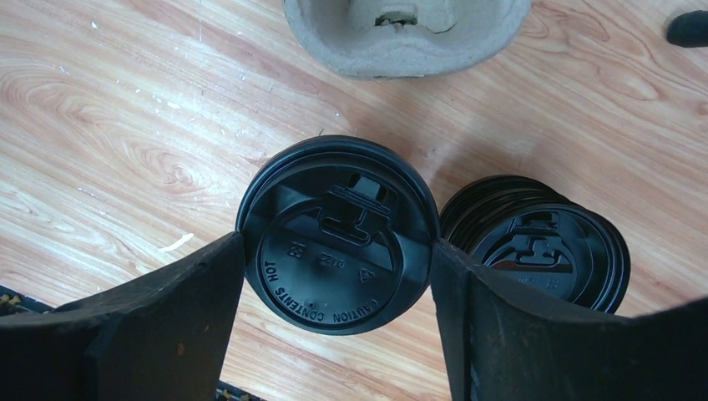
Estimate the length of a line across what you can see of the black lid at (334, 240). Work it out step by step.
True size ≈ 8.5 cm
Edge pixels: (313, 331), (358, 138)
Apparent size = √((358 − 313)² + (331 − 138)²) = 198 px
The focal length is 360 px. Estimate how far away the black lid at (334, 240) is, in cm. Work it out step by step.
Depth = focal length × true size ÷ apparent size = 360 × 8.5 ÷ 198 = 15.5 cm
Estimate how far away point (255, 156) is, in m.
0.258
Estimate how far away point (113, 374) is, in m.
0.068
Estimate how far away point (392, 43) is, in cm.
15.5
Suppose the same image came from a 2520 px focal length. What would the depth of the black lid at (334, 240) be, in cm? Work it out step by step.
Depth = focal length × true size ÷ apparent size = 2520 × 8.5 ÷ 198 = 108.2 cm
